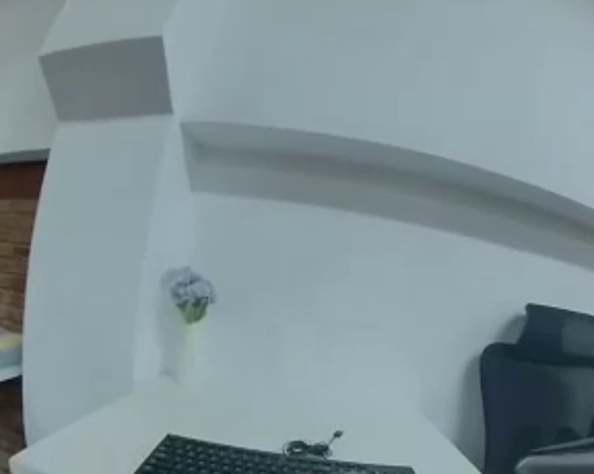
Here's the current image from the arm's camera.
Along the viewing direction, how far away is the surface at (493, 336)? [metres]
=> 0.845
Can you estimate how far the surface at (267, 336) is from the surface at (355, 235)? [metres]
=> 0.399
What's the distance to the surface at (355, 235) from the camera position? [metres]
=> 0.927
